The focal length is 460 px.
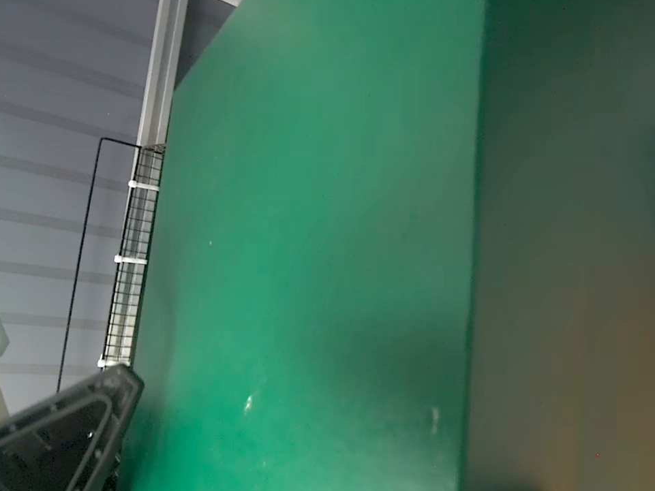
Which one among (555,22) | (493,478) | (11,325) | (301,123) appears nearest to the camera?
(493,478)

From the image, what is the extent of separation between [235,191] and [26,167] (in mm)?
493

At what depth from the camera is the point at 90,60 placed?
58.5cm

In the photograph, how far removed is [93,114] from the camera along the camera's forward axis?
58.9 centimetres

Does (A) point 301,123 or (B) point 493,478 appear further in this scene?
(A) point 301,123

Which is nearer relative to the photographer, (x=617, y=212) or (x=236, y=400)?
(x=617, y=212)

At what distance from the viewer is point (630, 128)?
11.9cm

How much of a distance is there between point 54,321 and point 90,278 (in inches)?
2.40

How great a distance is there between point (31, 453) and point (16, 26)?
1.704 ft

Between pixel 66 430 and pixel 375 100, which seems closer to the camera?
pixel 375 100

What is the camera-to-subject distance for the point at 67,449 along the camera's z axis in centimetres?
20.5

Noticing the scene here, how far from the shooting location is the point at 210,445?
0.154 m

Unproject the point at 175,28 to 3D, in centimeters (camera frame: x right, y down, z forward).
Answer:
(-18.9, -25.4, 61.2)

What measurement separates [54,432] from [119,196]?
1.451 feet

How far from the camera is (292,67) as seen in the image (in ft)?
0.513

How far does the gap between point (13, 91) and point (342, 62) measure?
56.6cm

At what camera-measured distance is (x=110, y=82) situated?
0.596 metres

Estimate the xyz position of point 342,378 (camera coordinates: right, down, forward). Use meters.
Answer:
(0.004, 0.028, 0.102)

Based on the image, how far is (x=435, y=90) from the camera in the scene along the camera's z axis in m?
0.095

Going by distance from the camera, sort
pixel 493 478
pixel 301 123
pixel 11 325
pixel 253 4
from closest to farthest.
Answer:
pixel 493 478 → pixel 301 123 → pixel 253 4 → pixel 11 325

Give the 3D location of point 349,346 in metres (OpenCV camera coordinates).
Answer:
(0.005, 0.022, 0.102)

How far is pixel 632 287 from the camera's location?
0.370ft

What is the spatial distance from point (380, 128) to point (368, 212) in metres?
0.019
